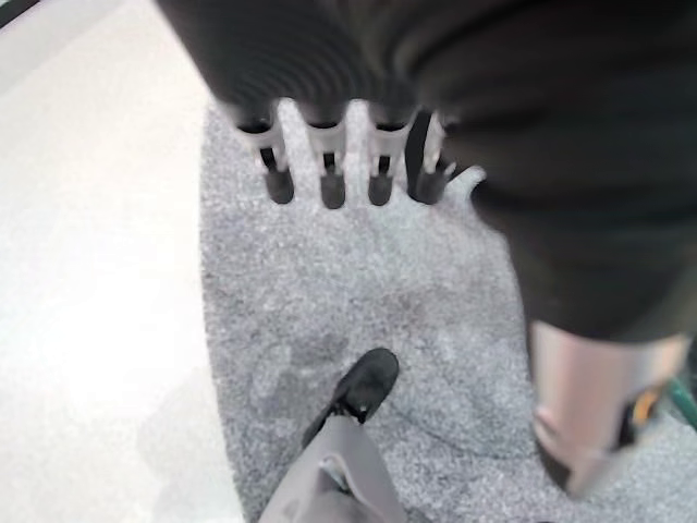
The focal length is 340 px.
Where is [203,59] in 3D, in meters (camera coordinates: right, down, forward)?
(-0.035, -0.049, 0.075)

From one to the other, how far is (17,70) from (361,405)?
39.19 inches

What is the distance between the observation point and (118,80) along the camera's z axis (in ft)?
2.307

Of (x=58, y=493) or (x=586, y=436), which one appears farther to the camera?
(x=58, y=493)

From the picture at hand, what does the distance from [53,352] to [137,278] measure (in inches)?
6.91

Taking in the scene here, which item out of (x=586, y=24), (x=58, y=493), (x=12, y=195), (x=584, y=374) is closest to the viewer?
(x=586, y=24)

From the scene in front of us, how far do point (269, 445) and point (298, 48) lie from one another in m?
0.561

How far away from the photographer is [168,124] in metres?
0.679

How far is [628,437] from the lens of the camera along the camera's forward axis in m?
0.072

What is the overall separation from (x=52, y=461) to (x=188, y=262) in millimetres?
371

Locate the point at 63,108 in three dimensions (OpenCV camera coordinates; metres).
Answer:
(-0.602, -0.351, 0.679)

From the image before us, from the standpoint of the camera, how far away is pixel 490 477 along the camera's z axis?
51.2 cm

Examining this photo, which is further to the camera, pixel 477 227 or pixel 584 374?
pixel 477 227

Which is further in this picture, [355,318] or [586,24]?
[355,318]

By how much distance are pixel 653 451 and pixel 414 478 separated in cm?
39.4

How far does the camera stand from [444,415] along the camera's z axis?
536mm

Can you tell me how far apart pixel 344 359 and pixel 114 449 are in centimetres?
38.4

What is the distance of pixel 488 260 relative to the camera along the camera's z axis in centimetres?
63.1

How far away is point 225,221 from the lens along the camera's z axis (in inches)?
24.43

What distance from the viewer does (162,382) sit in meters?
0.550

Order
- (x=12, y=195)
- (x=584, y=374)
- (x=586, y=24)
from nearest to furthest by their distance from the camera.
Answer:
(x=586, y=24) → (x=584, y=374) → (x=12, y=195)

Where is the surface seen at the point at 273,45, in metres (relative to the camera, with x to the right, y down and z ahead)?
(-0.017, -0.047, 0.067)

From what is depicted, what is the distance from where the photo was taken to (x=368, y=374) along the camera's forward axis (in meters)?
0.522
